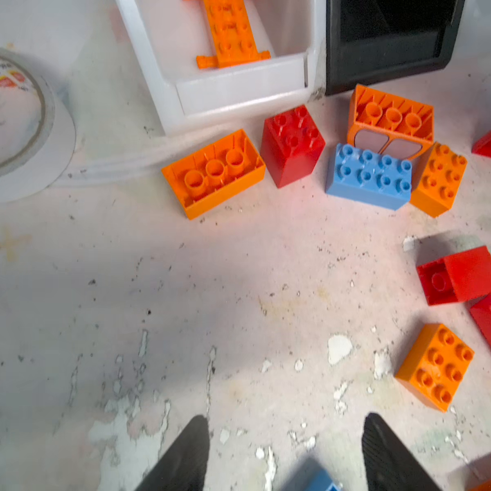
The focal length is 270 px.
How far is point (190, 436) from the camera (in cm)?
8.1
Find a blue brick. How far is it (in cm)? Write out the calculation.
Pixel: (369, 178)
Edges: (328, 167), (411, 187)
Apparent size = √((411 − 328)² + (187 − 167)²) = 85 px
Real size ≈ 6.6 cm
Distance = focal length × real size / apparent size = 270 × 6.6 / 85 = 21.0 cm
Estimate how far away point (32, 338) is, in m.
0.168
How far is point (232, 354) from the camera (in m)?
0.187
